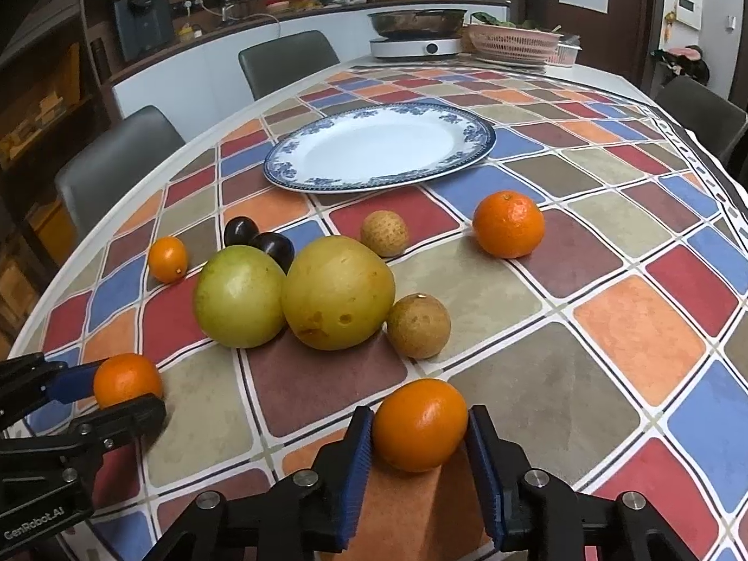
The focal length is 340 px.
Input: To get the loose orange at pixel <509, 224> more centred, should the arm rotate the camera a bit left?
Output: no
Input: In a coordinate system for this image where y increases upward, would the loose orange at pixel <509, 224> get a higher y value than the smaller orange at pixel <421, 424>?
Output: yes
